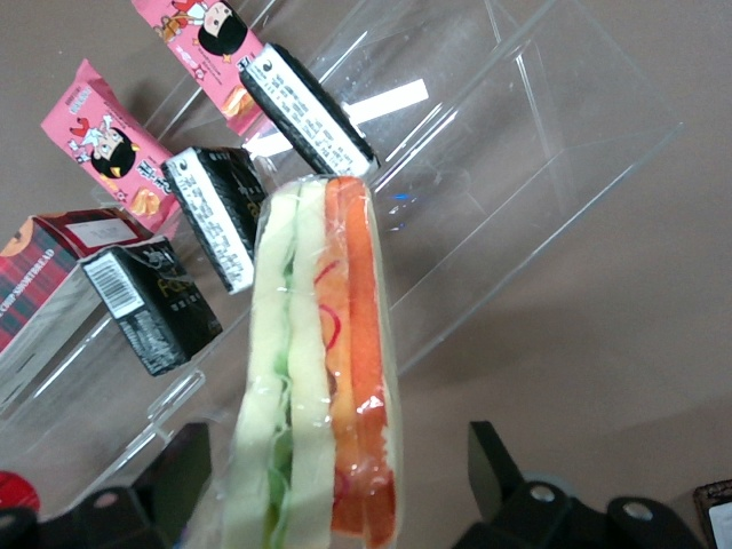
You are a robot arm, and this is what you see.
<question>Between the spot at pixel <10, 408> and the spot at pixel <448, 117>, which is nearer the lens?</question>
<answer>the spot at pixel <448, 117></answer>
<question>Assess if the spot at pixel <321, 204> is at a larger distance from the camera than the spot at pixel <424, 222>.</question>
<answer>no</answer>
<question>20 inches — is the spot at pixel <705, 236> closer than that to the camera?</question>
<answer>yes</answer>
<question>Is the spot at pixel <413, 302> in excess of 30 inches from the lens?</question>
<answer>no</answer>
